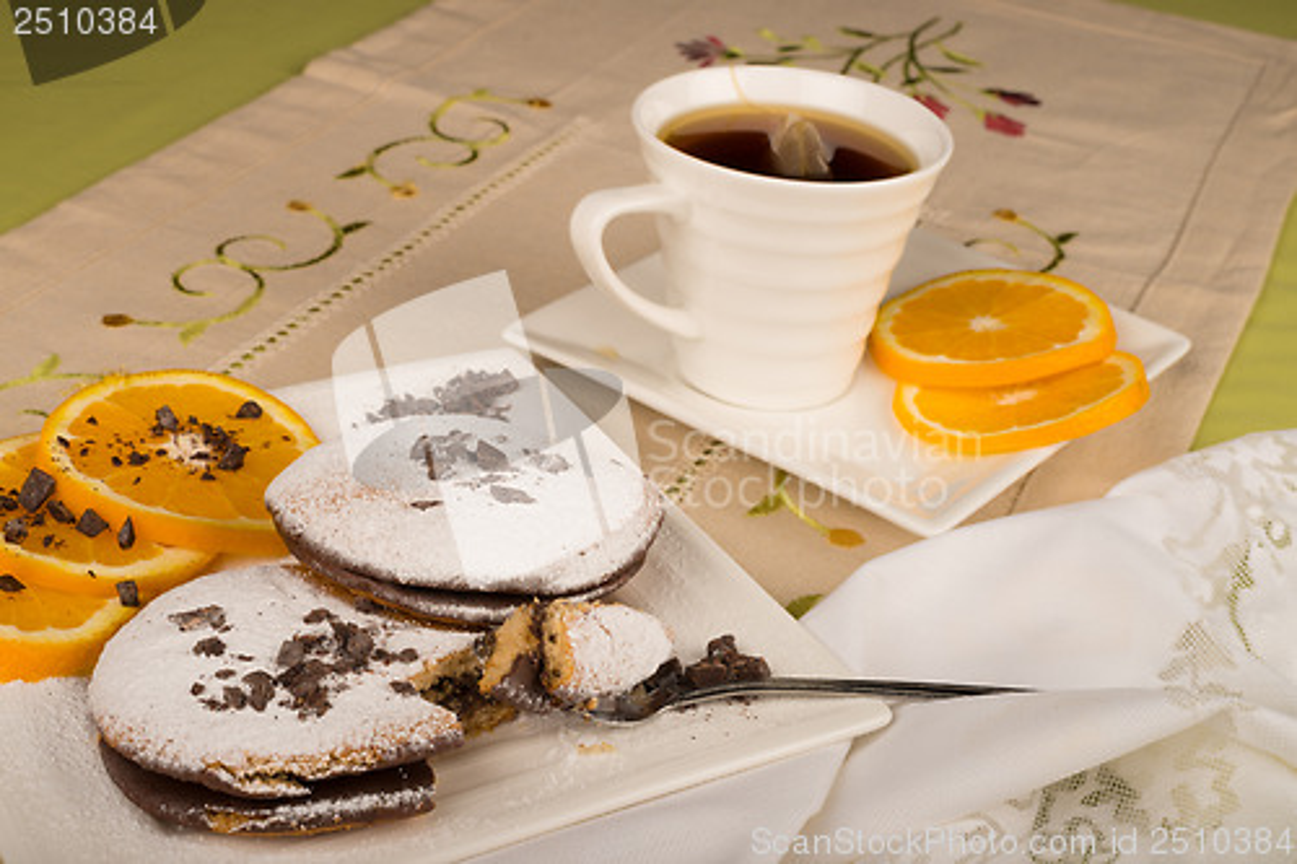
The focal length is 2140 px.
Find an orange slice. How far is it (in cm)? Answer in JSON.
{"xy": [177, 457], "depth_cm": 52.1}
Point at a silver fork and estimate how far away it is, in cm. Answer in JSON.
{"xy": [737, 688], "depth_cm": 47.4}
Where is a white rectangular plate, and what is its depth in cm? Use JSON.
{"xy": [833, 429], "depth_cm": 57.2}
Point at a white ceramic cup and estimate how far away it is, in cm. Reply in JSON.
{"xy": [766, 240], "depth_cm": 55.3}
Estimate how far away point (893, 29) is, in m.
0.837
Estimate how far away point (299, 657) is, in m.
0.457
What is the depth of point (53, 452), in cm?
51.0
